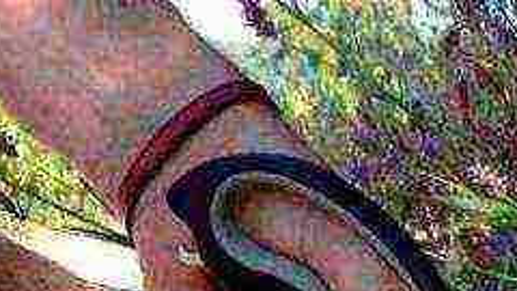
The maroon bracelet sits 74 cm from the camera.
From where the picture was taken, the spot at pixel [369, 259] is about 66 cm away.
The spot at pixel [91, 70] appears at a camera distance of 75 cm.
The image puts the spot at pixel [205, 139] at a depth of 74 cm.
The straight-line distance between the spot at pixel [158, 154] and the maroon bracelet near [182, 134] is 1 cm.
